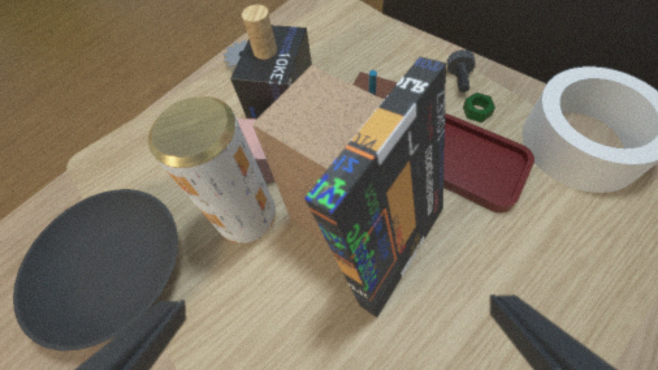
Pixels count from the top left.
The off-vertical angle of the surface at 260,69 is 90°.
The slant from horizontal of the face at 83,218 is 45°.
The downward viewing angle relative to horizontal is 62°.
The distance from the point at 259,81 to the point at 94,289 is 0.217 m.
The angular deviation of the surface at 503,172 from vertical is 90°.
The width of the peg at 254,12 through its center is 0.021 m.
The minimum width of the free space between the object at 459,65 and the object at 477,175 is 0.035 m.
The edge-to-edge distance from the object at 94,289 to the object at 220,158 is 0.027 m.
